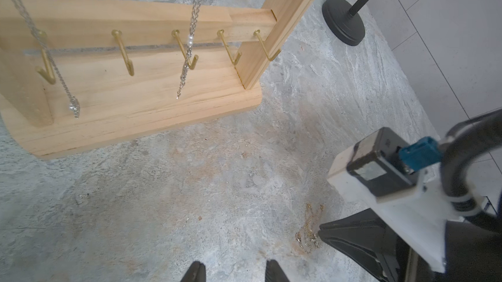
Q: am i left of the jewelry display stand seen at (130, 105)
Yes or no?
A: No.
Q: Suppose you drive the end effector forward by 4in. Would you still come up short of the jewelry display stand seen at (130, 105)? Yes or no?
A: Yes.
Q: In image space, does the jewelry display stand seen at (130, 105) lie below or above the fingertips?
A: Above.
